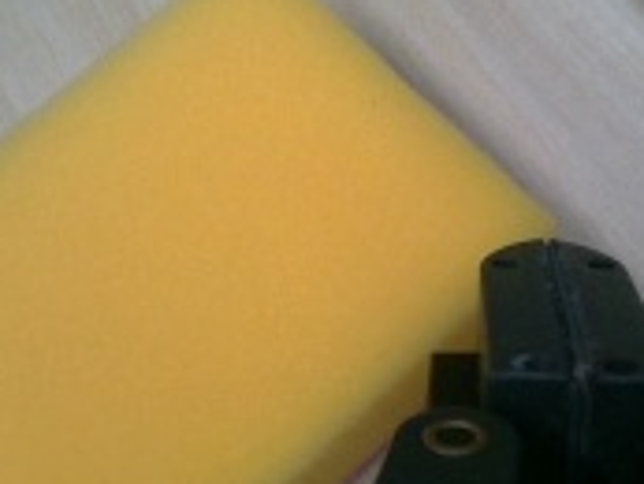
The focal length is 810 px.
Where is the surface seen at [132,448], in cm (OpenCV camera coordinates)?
(-2.4, 2.7, 11.0)

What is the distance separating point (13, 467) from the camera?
0.11 m

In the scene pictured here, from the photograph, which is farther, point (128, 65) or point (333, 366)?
point (128, 65)

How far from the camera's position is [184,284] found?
0.12 m

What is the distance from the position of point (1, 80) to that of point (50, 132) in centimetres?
5.5

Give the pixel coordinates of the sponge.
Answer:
[102,359]

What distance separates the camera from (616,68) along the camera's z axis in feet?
0.46

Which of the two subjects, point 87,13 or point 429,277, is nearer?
point 429,277

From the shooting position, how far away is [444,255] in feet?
0.35

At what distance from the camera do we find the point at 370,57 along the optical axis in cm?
12.2

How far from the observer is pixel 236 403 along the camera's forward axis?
0.11 meters

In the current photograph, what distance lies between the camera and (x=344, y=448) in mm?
107

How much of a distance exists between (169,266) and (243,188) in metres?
0.01

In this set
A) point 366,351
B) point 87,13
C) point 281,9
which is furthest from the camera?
point 87,13

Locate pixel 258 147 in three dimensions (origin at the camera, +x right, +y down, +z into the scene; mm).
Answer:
(-9, -14, 120)

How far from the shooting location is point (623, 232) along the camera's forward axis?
130 mm

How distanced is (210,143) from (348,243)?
0.03 metres
